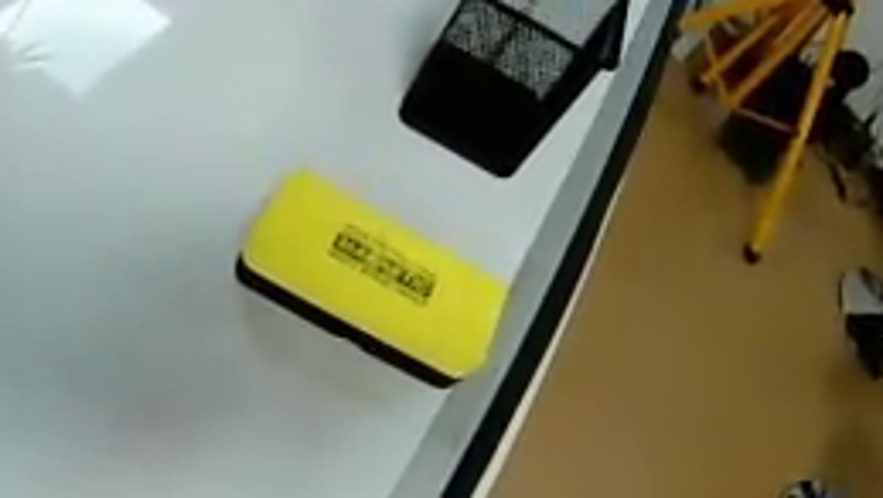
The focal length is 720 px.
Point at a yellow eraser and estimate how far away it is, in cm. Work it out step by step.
Pixel: (328, 257)
Edges: (260, 219), (490, 347)
Size in pixels = √((490 − 260)² + (347 − 219)²) = 263 px
Actual size ≈ 10.8 cm
Depth = focal length × actual size / size in pixels = 720 × 10.8 / 263 = 29.6 cm
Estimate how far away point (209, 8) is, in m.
0.380
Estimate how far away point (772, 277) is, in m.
1.629
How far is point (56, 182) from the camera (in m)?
0.296
